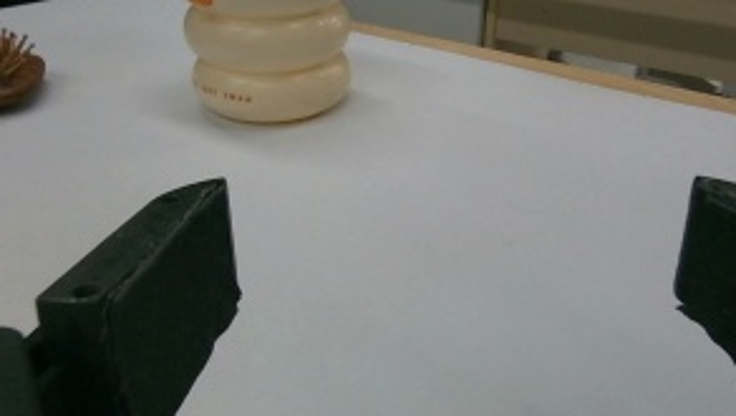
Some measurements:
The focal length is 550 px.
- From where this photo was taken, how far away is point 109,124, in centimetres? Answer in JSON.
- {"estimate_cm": 34.4}
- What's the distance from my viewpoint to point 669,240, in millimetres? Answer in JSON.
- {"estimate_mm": 238}
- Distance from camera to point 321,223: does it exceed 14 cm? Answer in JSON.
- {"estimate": true}
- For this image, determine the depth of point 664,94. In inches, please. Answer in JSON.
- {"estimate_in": 17.0}
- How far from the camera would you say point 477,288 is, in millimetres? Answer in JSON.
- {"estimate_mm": 216}
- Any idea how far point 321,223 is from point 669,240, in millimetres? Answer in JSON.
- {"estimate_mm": 158}
